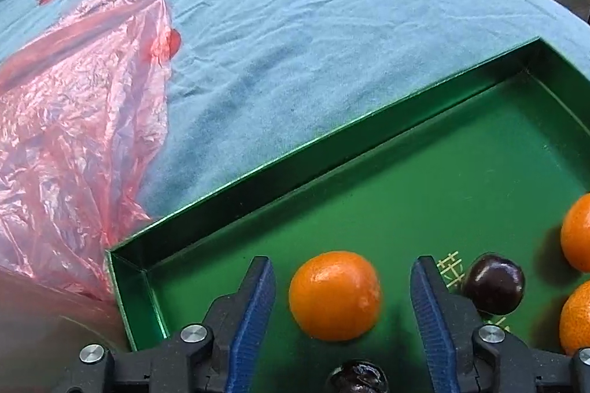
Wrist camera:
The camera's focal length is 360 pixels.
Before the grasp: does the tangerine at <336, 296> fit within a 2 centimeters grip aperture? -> no
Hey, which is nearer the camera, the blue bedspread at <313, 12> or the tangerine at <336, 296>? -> Closer: the tangerine
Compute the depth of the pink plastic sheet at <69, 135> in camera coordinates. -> Looks like 20.6 centimeters.
